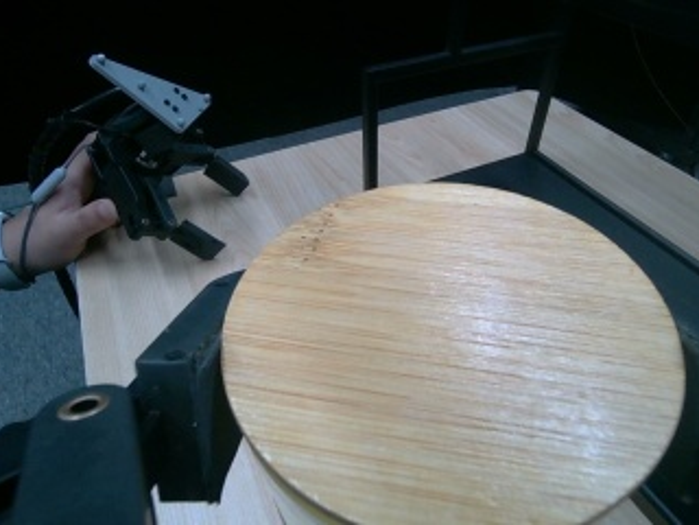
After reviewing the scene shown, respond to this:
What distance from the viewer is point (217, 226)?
453mm

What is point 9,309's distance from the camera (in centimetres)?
121.6

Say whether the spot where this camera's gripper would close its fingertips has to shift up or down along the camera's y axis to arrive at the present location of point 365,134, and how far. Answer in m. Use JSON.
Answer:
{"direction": "up", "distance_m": 0.116}

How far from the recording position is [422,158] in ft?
1.741

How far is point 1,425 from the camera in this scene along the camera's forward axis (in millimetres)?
997

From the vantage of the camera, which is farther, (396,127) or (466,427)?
(396,127)

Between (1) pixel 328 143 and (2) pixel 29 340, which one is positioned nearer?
(1) pixel 328 143

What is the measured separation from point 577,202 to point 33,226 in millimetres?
479

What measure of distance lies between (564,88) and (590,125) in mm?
1346

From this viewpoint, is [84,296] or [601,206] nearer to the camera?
[84,296]

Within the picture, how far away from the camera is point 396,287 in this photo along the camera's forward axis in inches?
2.65

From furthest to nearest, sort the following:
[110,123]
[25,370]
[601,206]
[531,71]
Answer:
[531,71] → [25,370] → [601,206] → [110,123]

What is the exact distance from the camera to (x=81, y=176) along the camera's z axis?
401 mm

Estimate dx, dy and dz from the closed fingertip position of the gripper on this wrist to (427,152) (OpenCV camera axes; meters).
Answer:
(0.074, -0.135, 0.429)

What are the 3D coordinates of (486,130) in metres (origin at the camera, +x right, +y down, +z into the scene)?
(0.169, -0.163, 0.574)

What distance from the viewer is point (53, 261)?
0.411 metres

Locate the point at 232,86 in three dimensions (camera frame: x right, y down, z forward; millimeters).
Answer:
(-310, -470, 1286)

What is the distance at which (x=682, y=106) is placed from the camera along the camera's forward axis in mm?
1404

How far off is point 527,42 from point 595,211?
0.165m

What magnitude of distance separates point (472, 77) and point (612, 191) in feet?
4.508

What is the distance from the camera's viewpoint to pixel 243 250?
428 millimetres

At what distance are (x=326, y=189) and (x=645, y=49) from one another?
143.8 cm

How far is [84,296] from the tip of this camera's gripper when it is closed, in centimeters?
36.3

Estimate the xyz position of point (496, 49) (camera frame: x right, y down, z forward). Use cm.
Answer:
(12.7, -18.4, 40.1)

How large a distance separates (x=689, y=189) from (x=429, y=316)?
545 mm

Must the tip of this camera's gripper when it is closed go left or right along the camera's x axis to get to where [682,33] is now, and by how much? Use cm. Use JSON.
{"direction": "right", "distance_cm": 22.1}

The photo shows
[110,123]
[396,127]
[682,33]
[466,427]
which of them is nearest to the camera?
[466,427]
